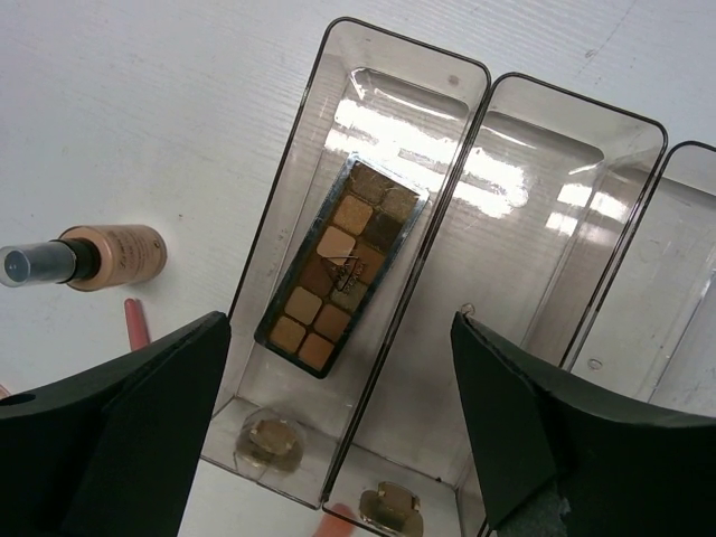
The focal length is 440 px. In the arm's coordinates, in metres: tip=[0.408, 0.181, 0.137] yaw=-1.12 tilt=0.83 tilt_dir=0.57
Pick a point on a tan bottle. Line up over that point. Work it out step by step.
Tan bottle: pixel (93, 257)
Where the gripper would land: (373, 290)
Error right in the image ~ -0.142 m
Error up in the image ~ 0.020 m
Image right, in the arm's axes = (cos(yaw), sin(yaw)) = (cos(-1.12), sin(-1.12)) = (0.436, -0.900)
Image up, in the arm's axes = (-sin(yaw), cos(yaw)) = (0.900, 0.436)
Move = error right * image right + error up * image up = -0.142 * (0.436, -0.900) + 0.020 * (0.900, 0.436) = (-0.044, 0.137) m
New position = tip + move = (0.408, 0.181) + (-0.044, 0.137) = (0.364, 0.318) m
Length of the move = sqrt((-0.044)**2 + 0.137**2) = 0.144 m
Lined up before moving (within 0.02 m)? 0.144 >= 0.02, so no
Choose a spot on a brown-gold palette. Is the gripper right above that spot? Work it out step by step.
Brown-gold palette: pixel (371, 207)
Where the gripper would land: (373, 290)
Error right in the image ~ -0.001 m
Error up in the image ~ 0.049 m
Image right, in the arm's axes = (cos(yaw), sin(yaw)) = (cos(-1.12), sin(-1.12)) = (0.436, -0.900)
Image up, in the arm's axes = (-sin(yaw), cos(yaw)) = (0.900, 0.436)
Move = error right * image right + error up * image up = -0.001 * (0.436, -0.900) + 0.049 * (0.900, 0.436) = (0.044, 0.022) m
New position = tip + move = (0.408, 0.181) + (0.044, 0.022) = (0.452, 0.203) m
Length of the move = sqrt(0.044**2 + 0.022**2) = 0.049 m
Lined up (within 0.02 m)? 0.049 >= 0.02, so no
